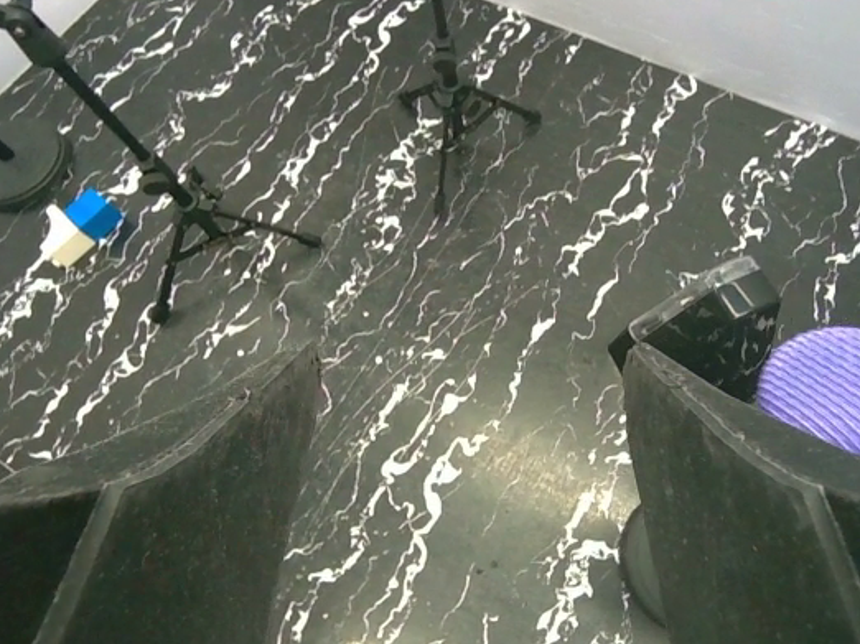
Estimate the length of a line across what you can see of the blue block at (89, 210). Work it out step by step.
Actual size ≈ 4.6 cm
Edge pixels: (78, 199), (111, 232)
Apparent size = √((111 − 78)² + (232 − 199)²) = 47 px
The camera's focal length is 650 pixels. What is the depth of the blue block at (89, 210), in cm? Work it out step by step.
Depth = focal length × actual size ÷ apparent size = 650 × 4.6 ÷ 47 = 63.6 cm
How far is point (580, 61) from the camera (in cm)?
74.4
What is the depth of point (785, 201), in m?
0.652
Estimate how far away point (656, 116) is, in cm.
70.6
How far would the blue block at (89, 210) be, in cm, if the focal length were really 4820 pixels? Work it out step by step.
Depth = focal length × actual size ÷ apparent size = 4820 × 4.6 ÷ 47 = 471.7 cm
